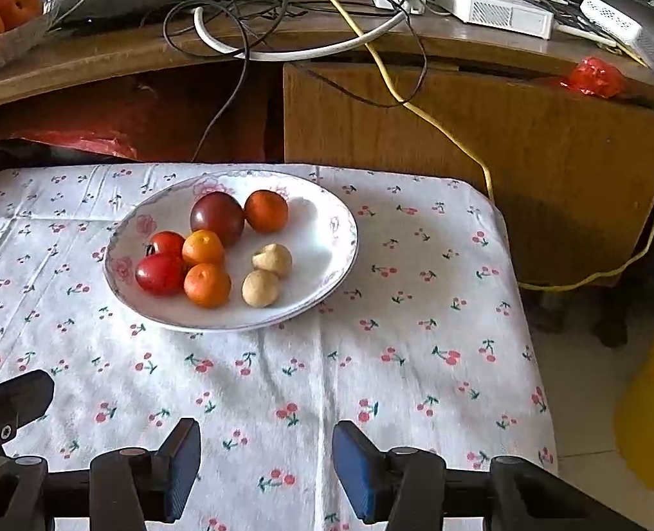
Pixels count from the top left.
Distance (the surface at (465, 372), the small orange fruit seen at (267, 211)):
18.5 centimetres
dark plum (x, y):
(217, 217)
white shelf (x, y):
Not in view
depth of the desk seen at (534, 377):
28.1 centimetres
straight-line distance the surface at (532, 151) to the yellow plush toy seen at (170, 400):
Not in frame
